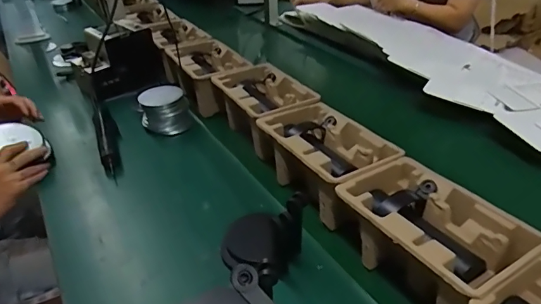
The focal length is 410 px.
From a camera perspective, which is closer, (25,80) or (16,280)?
(16,280)

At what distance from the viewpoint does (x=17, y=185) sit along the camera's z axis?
72.2 centimetres

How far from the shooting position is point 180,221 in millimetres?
707

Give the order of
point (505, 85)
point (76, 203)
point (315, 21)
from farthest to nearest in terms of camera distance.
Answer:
point (315, 21), point (505, 85), point (76, 203)

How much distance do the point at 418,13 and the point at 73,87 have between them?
3.649 ft

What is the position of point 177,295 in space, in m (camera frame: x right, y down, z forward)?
(-0.128, 0.198, 0.572)

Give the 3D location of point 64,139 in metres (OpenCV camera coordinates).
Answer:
(-0.447, -0.027, 0.901)

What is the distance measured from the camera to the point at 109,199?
0.751 meters

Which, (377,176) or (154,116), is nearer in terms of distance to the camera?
(377,176)

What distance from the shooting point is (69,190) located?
2.474 feet

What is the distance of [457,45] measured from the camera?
1153mm

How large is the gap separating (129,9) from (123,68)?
1.434 ft

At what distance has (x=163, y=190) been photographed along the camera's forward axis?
78.5 cm

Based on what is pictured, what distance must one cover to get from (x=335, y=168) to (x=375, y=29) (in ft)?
2.482

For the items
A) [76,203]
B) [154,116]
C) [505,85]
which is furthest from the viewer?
[505,85]

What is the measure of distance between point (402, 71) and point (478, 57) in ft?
0.764

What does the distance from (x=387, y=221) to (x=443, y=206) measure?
0.093 m

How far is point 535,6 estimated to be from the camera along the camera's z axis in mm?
1953

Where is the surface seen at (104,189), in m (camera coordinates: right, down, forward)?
(-0.307, 0.068, 0.765)

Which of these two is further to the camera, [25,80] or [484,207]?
[25,80]

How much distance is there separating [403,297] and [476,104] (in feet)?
1.751

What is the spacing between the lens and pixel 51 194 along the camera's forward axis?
2.462 feet

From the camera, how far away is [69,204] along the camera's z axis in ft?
2.386
